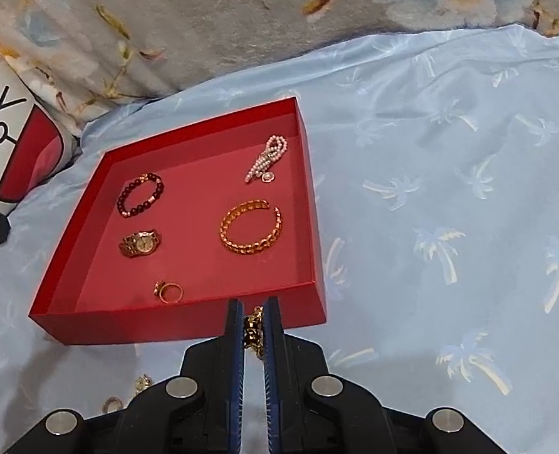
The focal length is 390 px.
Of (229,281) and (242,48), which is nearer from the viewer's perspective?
(229,281)

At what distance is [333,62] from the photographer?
46.4 centimetres

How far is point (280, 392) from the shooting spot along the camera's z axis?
79 mm

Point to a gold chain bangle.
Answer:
(251,227)

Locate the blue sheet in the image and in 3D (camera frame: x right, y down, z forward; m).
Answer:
(535, 265), at (0.187, 0.029, 0.237)

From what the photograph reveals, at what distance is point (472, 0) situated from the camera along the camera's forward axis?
0.390m

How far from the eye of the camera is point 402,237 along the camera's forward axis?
0.297m

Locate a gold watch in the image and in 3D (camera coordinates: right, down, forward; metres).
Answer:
(140, 243), at (-0.132, 0.016, 0.354)

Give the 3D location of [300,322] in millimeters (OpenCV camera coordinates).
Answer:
(15, 66, 262)

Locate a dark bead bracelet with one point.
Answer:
(140, 194)

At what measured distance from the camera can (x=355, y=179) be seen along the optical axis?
356 mm

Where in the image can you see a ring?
(170, 291)

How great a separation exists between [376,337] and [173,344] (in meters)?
0.150

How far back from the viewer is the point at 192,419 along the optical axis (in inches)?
2.87

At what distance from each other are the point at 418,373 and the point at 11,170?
2.007 ft

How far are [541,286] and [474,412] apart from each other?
103 millimetres

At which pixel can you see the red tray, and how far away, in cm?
(178,325), 26.4 cm

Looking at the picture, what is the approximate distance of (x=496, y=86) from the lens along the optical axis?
35.3 cm

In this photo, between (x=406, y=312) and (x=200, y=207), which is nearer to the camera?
(x=406, y=312)

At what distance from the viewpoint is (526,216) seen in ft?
0.870

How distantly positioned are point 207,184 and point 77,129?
398 mm

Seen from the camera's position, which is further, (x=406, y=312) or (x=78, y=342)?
(x=78, y=342)

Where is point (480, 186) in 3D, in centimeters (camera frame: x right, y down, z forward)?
(17.4, -3.3, 30.2)
